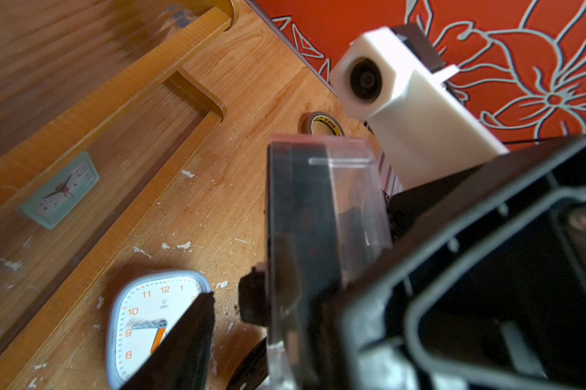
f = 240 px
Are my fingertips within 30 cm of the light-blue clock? Yes.
